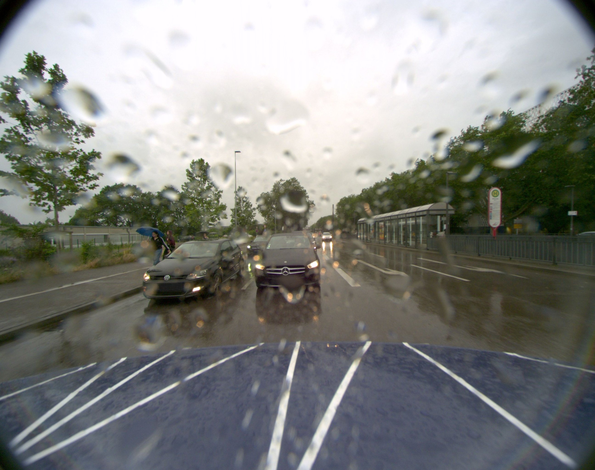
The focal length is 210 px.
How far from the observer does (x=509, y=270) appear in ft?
24.9

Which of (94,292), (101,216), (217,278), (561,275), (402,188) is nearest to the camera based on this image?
(217,278)

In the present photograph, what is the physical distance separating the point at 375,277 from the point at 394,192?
179 feet

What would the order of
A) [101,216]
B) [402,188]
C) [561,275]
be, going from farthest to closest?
[101,216] → [402,188] → [561,275]

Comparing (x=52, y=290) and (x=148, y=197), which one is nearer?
(x=52, y=290)

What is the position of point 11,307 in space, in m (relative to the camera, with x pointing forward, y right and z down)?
(4.62, -6.36, 1.55)

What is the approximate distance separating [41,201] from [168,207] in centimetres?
5513

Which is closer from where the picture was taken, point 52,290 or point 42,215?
point 52,290

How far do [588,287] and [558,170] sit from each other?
27.7m

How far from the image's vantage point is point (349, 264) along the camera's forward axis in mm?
10172

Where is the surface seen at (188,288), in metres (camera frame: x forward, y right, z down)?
(4.56, -2.40, 1.11)

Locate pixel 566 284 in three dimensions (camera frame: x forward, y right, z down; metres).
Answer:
(5.91, 7.57, 1.34)

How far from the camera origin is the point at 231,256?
689 centimetres

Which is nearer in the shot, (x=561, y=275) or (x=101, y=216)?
(x=561, y=275)

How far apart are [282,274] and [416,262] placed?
7788 mm

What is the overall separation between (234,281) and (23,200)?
846cm

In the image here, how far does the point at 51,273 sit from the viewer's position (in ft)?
24.0

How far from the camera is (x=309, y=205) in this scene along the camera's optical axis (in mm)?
65549

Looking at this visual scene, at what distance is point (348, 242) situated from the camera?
118 feet

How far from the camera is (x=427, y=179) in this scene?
3465 cm

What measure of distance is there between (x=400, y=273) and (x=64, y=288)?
10.8 metres

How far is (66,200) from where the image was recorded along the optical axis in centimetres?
831

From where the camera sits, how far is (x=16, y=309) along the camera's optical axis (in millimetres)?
4511
